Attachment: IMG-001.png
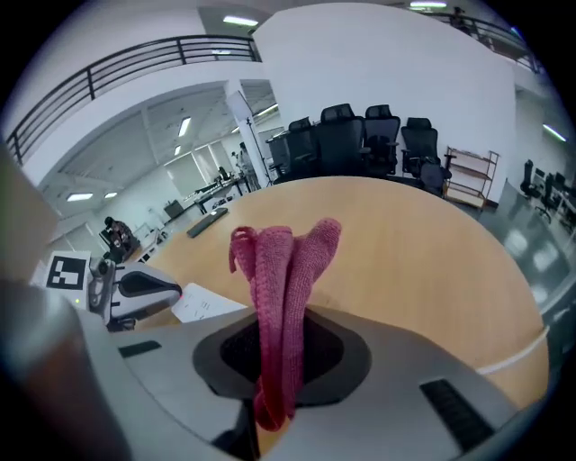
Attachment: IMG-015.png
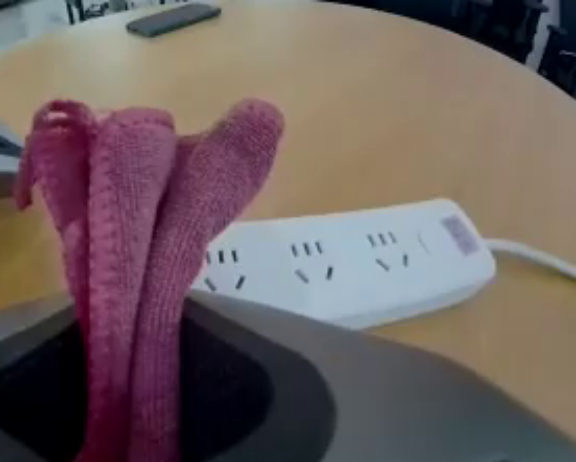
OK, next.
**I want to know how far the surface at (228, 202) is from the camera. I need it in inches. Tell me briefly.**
The surface at (228, 202) appears at a camera distance of 3.8in.

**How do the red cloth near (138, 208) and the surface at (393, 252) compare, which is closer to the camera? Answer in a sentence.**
For the red cloth near (138, 208) versus the surface at (393, 252), closer to the camera is the red cloth near (138, 208).

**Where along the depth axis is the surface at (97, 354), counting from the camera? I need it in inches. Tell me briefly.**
The surface at (97, 354) sits 2.9in from the camera.

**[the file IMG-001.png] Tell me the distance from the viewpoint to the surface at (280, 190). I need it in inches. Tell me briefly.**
The surface at (280, 190) lies at roughly 19.5in from the camera.

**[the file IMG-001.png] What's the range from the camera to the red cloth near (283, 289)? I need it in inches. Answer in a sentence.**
The camera is separated from the red cloth near (283, 289) by 3.2in.

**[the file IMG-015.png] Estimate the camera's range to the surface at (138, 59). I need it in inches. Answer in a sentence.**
From where the picture was taken, the surface at (138, 59) is about 13.9in away.

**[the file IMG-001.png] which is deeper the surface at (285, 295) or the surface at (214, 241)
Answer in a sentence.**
Of the surface at (285, 295) and the surface at (214, 241), the one with the larger depth is the surface at (214, 241).

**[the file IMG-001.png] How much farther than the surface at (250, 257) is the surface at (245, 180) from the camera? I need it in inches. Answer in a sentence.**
Subtracting the depth of the surface at (250, 257) from that of the surface at (245, 180) gives 100.5in.

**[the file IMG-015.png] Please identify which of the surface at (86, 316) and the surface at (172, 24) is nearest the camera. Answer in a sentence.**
Out of the surface at (86, 316) and the surface at (172, 24), closest to the camera is the surface at (86, 316).

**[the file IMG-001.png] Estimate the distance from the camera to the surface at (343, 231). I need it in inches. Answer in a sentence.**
In camera coordinates, the surface at (343, 231) has a depth of 9.2in.

